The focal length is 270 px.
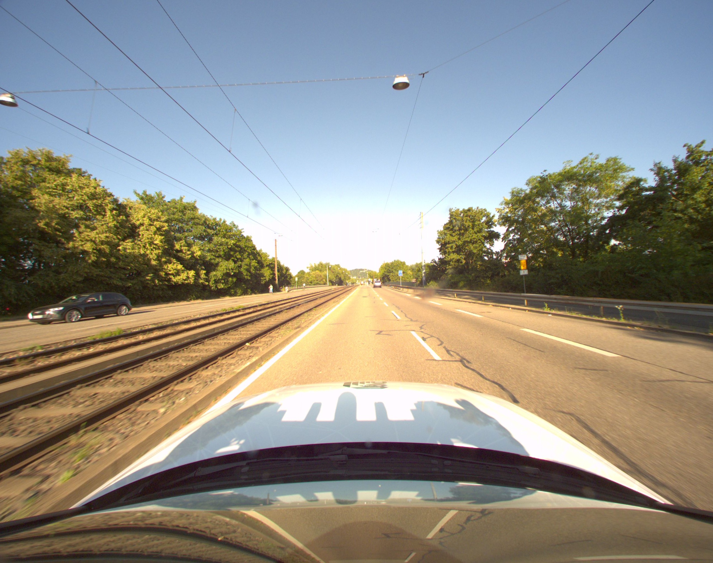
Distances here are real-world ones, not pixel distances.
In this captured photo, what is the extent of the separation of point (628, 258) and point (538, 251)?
13998mm

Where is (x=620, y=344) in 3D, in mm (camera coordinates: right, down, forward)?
(5807, 1433, 5968)

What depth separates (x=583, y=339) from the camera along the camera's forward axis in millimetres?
6562

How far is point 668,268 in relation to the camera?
11573mm

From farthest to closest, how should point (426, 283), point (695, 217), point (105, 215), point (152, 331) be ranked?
1. point (426, 283)
2. point (105, 215)
3. point (695, 217)
4. point (152, 331)

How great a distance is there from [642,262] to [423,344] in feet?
41.5

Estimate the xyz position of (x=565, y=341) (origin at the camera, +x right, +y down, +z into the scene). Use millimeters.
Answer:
(4885, 1463, 6385)

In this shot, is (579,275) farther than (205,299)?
No

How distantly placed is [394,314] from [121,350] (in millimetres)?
9582

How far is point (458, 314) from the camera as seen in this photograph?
11.9 metres

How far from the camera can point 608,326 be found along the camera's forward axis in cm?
816

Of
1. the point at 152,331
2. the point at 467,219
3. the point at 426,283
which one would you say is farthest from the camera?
the point at 426,283

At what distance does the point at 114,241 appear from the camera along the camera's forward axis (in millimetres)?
23849

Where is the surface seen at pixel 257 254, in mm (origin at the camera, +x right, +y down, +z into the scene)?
(-20552, -5008, 52864)

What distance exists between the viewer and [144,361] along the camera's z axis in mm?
5435

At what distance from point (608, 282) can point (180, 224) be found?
43054 mm

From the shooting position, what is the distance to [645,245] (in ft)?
39.6

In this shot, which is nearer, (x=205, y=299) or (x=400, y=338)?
(x=400, y=338)

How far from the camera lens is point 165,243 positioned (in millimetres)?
30322

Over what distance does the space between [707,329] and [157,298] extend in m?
37.5

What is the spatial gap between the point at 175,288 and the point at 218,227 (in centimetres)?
1664

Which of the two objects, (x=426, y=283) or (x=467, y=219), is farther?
(x=426, y=283)

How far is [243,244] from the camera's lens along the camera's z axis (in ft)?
147
